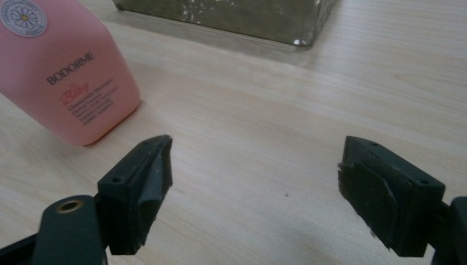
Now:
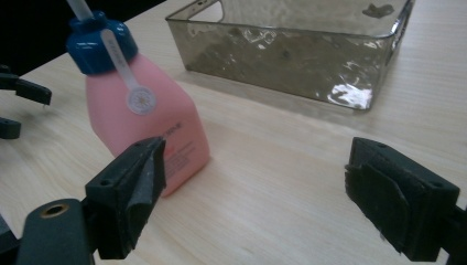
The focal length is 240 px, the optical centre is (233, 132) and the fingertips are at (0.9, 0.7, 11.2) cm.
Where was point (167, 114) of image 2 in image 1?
[70, 40]
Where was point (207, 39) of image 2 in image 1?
out of view
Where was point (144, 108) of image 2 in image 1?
[30, 28]
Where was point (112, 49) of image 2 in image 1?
out of view
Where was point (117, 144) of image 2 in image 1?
[9, 83]
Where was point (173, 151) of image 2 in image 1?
[88, 90]
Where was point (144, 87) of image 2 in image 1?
[27, 1]
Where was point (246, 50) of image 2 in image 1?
out of view
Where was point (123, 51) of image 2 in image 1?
out of view
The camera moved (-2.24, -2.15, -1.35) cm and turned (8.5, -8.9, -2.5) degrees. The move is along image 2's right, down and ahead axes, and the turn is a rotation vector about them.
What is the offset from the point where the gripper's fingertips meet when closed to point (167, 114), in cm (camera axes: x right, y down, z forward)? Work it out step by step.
Same point in image 1: (70, 40)
Lens distortion: small
With the camera's turn undone = (70, 40) rotated by (-8.5, 8.9, 2.5) degrees = (128, 79)
Parallax in x = 128 - 167 = -39 px
Pixels from centre = 128 - 233 = -105 px
Depth = (focal length × move right - pixels from centre × move ahead) / parallax = (240 × (-2.24) - (-105) × (-1.35)) / (-39) = (-537.6 - 141.75) / (-39) = -679.35 / (-39) = 17.4 cm
Right of the camera = (x - centre x) × depth / focal length = (167 - 233) × 17.4 / 240 = -4.8 cm
Down from the camera = (y - centre y) × depth / focal length = (114 - 132) × 17.4 / 240 = -1.3 cm
Offset = (right, down, depth) - fingertips = (-4.8, -1.3, 17.4) - (0.9, 0.7, 11.2) = (-5.7, -2.0, 6.2) cm
Would closing now pinch that exact spot? no
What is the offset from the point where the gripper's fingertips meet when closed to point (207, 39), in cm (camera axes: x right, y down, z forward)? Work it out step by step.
Same point in image 1: out of view, so can't triangulate
Depth ≈ 28.6 cm
Right of the camera = (x - centre x) × depth / focal length = (207 - 233) × 28.6 / 240 = -3.1 cm
Down from the camera = (y - centre y) × depth / focal length = (39 - 132) × 28.6 / 240 = -11.1 cm
Offset = (right, down, depth) - fingertips = (-3.1, -11.1, 28.6) - (0.9, 0.7, 11.2) = (-4.0, -11.8, 17.4) cm
Would closing now pinch that exact spot? no
